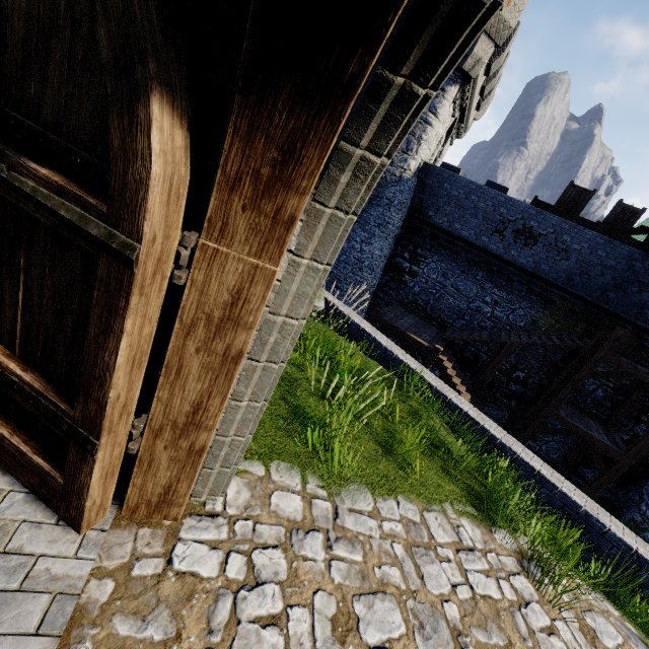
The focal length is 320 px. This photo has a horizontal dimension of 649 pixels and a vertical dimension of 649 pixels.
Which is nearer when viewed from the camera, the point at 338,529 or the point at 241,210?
the point at 241,210

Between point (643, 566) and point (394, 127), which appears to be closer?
point (394, 127)

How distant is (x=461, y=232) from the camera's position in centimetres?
1673

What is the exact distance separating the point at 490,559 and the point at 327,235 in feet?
12.8

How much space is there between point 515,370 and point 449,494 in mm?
15397

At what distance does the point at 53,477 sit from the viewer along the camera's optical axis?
6.79 feet

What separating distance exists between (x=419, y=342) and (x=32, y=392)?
13165 mm

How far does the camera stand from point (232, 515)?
2.73 m

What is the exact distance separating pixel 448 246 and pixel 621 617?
1608 centimetres

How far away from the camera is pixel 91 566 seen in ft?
6.77

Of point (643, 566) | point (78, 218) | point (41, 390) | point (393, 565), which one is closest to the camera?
point (78, 218)

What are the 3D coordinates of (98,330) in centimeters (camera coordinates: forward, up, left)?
(157, -3, 109)

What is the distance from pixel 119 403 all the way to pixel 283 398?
8.86ft

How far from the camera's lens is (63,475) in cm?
207

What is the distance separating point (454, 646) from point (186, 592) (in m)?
2.16

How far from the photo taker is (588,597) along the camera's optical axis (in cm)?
373

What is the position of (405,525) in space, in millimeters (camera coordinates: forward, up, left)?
(3418, -2120, -849)

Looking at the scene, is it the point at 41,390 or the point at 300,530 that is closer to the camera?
the point at 41,390

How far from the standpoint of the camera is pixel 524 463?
19.2 feet

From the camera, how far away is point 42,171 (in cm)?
145

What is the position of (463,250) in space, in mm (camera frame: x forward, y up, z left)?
(17281, 3915, -7426)

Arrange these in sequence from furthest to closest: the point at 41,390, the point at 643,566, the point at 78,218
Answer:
the point at 643,566 → the point at 41,390 → the point at 78,218

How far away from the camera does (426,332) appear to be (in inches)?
609
